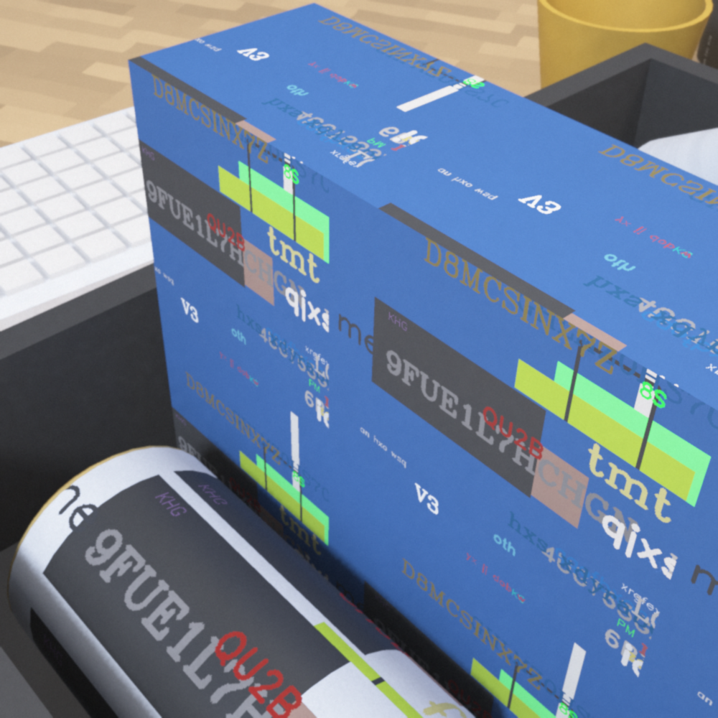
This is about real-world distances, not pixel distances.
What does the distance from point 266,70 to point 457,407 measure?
3.88 inches

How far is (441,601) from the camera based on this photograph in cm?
25.0

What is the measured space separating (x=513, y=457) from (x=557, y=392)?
0.023 meters

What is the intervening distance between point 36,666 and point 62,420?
0.074 meters

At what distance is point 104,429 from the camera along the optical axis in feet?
1.118

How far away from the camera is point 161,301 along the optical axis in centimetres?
30.0

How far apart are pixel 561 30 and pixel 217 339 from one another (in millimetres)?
285

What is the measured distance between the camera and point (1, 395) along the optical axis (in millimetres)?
305

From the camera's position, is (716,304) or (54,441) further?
(54,441)

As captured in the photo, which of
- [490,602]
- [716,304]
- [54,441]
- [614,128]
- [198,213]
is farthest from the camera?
[614,128]

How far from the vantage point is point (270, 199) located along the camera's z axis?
9.15 inches

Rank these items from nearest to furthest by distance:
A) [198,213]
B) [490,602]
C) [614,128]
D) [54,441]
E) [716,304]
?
1. [716,304]
2. [490,602]
3. [198,213]
4. [54,441]
5. [614,128]

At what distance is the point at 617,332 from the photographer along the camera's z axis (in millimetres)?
175

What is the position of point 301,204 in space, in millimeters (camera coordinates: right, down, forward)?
(-12, -33, 224)

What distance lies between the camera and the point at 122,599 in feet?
0.813

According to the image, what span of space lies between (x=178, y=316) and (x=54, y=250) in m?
0.171

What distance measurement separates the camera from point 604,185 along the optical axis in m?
0.212

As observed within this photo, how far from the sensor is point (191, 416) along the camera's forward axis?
0.319 meters

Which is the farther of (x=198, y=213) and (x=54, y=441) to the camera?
(x=54, y=441)

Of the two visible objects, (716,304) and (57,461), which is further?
(57,461)

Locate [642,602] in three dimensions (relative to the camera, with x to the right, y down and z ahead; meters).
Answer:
(0.053, 0.045, 0.193)

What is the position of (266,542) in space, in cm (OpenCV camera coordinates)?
(-2.3, 4.7, 26.4)

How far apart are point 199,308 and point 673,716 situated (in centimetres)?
15.6
